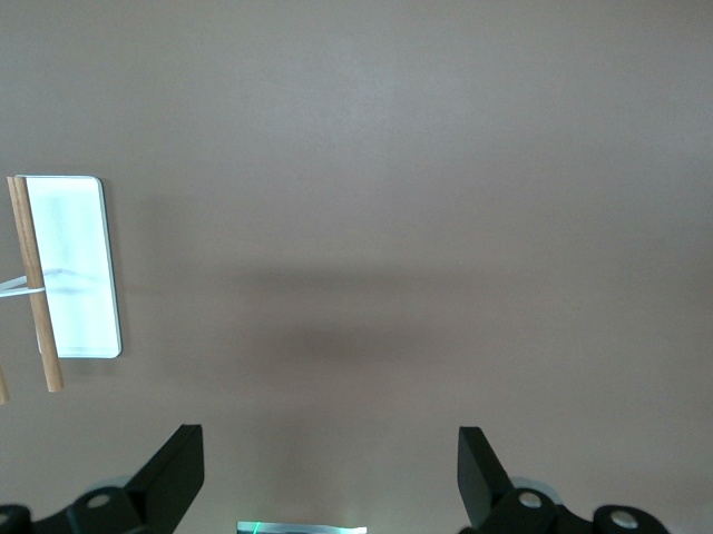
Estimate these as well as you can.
### What's the depth of the point at (35,366) in this frame?
23.1 in

### I'd like the distance from the camera to the point at (519,246).
21.5 in

### Please tell me the depth of the point at (563,47) as seen from the camera.
19.2 in

